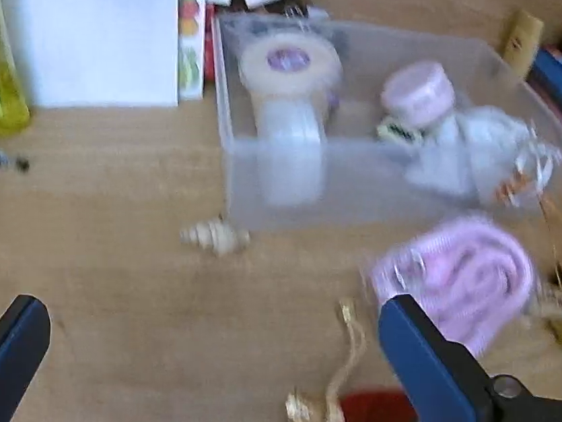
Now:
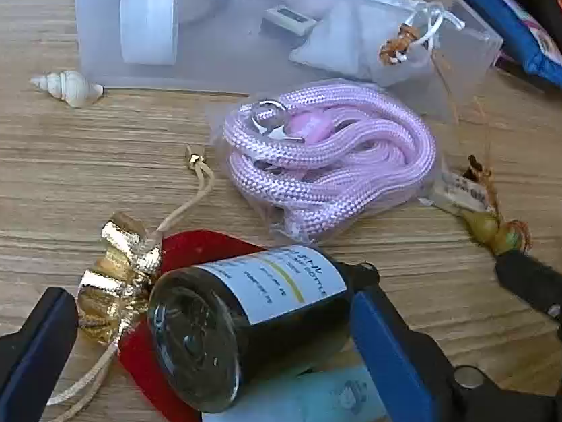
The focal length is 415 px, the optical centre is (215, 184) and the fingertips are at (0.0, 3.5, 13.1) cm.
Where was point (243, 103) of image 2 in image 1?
[382, 250]
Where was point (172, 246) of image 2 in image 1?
[350, 410]
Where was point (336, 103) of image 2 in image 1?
[457, 241]
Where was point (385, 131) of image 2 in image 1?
[495, 260]
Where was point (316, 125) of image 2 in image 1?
[444, 267]
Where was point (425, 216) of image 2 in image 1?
[523, 332]
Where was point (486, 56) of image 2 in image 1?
out of view
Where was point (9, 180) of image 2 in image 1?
[180, 345]
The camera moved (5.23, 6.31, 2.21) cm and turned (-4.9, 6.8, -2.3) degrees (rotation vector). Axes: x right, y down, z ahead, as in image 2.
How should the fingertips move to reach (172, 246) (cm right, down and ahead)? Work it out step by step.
Same point in image 1: (350, 410)
Lens distortion: too large to triangulate
Estimated depth ≈ 14.0 cm
Right of the camera = (x - centre x) × depth / focal length = (172 - 215) × 14.0 / 415 = -1.5 cm
Down from the camera = (y - centre y) × depth / focal length = (246 - 184) × 14.0 / 415 = 2.1 cm
From the fingertips = (right, down, depth) - fingertips = (-1.5, 2.1, 14.0) - (0.0, 3.5, 13.1) = (-1.5, -1.4, 0.9) cm
Is that point where the fingertips would close? maybe
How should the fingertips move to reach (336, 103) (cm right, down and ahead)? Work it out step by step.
Same point in image 1: (457, 241)
Lens distortion: too large to triangulate
Estimated depth ≈ 21.4 cm
Right of the camera ≈ 6.5 cm
Down from the camera ≈ -4.4 cm
From the fingertips = (right, down, depth) - fingertips = (6.5, -4.4, 21.4) - (0.0, 3.5, 13.1) = (6.5, -7.9, 8.3) cm
Is that point where the fingertips would close? no
